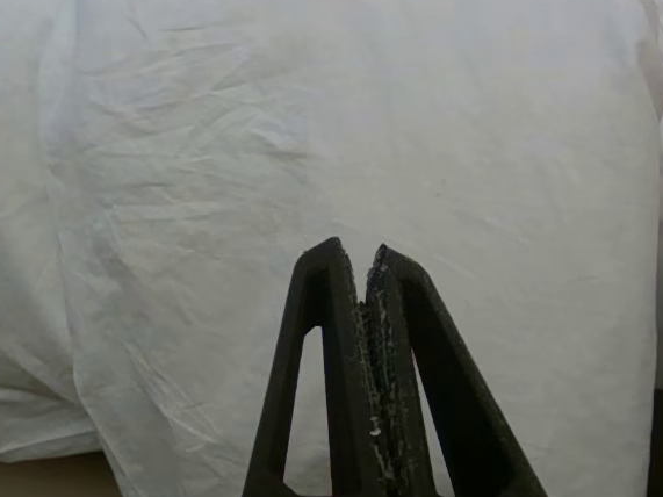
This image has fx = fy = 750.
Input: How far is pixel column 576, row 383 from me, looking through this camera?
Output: Looks like 42.9 cm.
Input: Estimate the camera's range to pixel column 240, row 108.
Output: Close to 47.5 cm.
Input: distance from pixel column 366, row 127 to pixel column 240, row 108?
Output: I'd say 8.2 cm.
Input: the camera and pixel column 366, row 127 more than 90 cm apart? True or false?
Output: false
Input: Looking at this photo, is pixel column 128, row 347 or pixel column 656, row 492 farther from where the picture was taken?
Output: Pixel column 656, row 492 is more distant.
